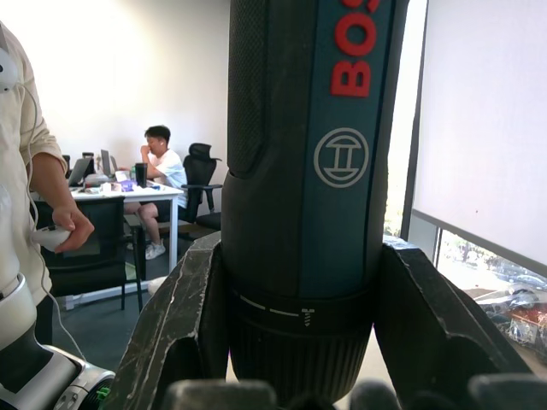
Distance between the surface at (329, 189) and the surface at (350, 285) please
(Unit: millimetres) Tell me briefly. That's roughly 23 mm.
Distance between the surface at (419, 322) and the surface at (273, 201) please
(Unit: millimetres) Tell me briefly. That's roughly 37 mm.
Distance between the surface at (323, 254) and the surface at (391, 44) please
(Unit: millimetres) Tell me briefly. That's roughly 42 mm.
